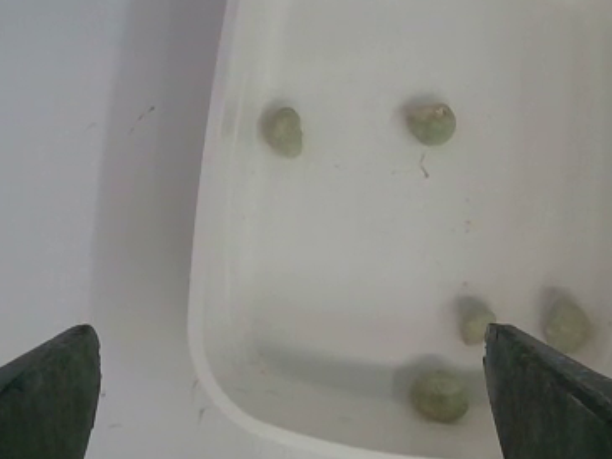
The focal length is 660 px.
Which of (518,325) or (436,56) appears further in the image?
(436,56)

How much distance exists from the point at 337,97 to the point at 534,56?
14.3 centimetres

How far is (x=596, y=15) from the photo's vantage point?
1.516 feet

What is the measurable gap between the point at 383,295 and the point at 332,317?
3.7 centimetres

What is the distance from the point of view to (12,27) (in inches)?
18.50

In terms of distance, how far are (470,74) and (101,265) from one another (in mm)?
287

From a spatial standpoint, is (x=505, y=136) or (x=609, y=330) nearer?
(x=609, y=330)

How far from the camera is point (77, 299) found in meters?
0.433

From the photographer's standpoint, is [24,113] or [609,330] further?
[24,113]

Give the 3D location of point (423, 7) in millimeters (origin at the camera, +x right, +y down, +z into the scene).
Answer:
(84, -158, 474)

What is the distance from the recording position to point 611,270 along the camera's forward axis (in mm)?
427

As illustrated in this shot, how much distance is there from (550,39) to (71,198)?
354mm

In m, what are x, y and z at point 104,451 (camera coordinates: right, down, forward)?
(-0.130, 0.144, 0.415)

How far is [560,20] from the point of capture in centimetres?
47.2

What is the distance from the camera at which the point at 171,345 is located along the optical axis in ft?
1.403

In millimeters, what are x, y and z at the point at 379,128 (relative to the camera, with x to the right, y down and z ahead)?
(51, -70, 457)

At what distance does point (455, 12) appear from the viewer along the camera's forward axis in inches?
18.62

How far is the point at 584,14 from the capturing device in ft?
1.533

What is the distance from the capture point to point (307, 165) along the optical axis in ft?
1.479

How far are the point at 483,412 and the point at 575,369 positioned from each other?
1.063 feet

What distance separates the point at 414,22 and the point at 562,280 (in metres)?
0.207
